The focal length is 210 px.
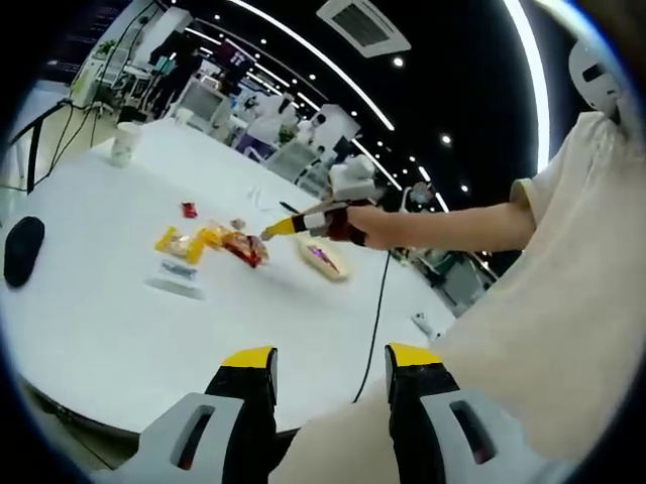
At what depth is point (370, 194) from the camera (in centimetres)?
34.8

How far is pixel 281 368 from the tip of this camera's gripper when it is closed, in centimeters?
18.4

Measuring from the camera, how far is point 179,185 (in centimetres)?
43.3

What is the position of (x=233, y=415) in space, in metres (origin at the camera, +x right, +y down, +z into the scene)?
(-0.029, 0.053, 0.047)

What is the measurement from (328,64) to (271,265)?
432.5 cm

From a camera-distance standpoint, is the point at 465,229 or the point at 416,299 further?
the point at 416,299

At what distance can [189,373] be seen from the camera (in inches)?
6.40

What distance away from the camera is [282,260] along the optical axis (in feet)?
1.65

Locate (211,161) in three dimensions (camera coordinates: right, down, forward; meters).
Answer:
(-0.473, -0.351, 0.732)

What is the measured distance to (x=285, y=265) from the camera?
49.5 cm

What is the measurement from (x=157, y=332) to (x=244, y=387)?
19.3cm

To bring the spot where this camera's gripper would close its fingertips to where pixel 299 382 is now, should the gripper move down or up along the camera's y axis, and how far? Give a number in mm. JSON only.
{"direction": "down", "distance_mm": 136}

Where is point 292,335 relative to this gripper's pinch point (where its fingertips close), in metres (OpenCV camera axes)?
(-0.055, 0.092, 0.202)

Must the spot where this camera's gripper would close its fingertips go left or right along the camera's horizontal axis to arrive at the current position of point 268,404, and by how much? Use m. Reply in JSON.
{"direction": "left", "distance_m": 0.019}

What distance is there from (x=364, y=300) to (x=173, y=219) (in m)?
0.55

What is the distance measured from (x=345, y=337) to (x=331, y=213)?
25.2 centimetres

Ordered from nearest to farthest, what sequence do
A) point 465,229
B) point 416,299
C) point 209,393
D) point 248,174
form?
1. point 209,393
2. point 465,229
3. point 248,174
4. point 416,299

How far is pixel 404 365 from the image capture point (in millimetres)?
81

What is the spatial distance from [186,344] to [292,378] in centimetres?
14.7

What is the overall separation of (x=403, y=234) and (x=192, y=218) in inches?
16.30

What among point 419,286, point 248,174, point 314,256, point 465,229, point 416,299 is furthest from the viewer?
point 419,286

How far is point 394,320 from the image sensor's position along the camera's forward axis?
66.1 cm

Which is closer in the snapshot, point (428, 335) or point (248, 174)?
point (428, 335)

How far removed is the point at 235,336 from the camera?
25.1cm

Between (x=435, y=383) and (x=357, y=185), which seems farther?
(x=357, y=185)

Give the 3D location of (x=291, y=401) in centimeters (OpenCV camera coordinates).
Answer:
(-4.6, 19.5, 21.7)

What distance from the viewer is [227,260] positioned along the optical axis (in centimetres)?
36.4
